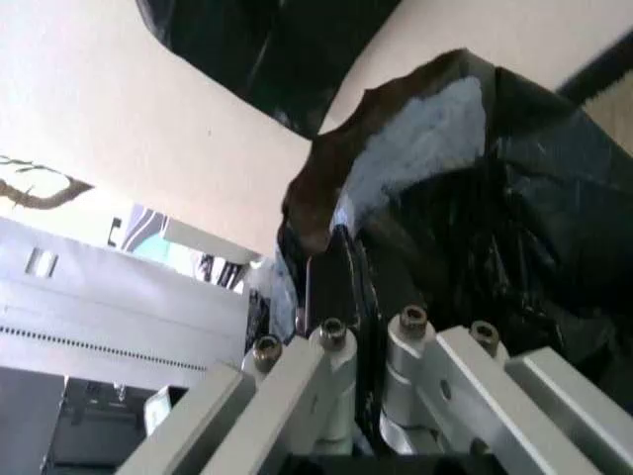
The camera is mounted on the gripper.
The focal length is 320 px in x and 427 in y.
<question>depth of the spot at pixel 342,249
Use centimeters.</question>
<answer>Looks like 12.8 cm.</answer>
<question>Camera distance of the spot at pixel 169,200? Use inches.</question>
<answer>I'd estimate 29.3 in.</answer>
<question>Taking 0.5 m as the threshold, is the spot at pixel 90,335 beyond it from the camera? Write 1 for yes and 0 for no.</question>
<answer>1</answer>
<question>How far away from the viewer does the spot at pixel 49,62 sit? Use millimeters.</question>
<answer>Roughly 505 mm from the viewpoint.</answer>
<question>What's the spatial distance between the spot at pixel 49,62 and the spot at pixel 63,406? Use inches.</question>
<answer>Just about 123.3 in.</answer>
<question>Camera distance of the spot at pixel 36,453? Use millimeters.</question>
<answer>Close to 2650 mm.</answer>
